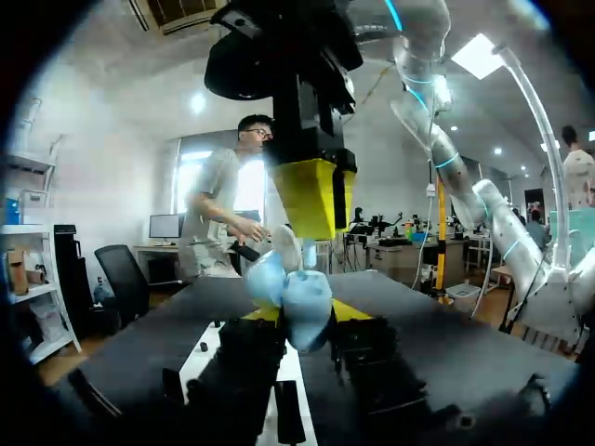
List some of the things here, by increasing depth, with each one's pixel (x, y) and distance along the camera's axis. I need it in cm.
white board: [196, 361]; 18.7 cm
yellow black pole: [442, 245]; 84.0 cm
white plastic bin: [465, 296]; 113.8 cm
computer monitor: [161, 226]; 215.8 cm

